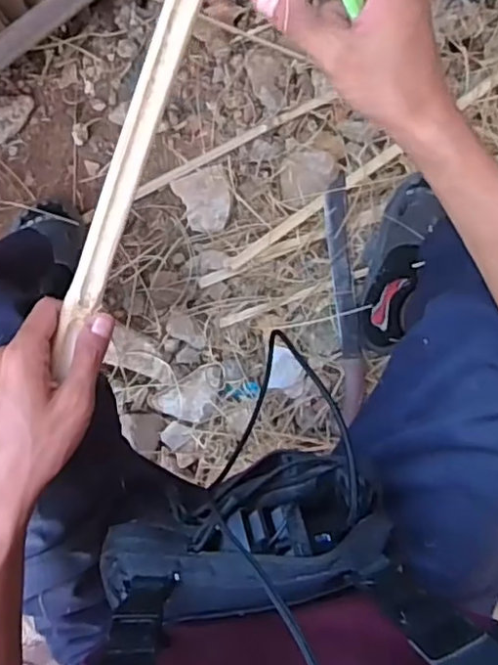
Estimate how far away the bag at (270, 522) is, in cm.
49.2
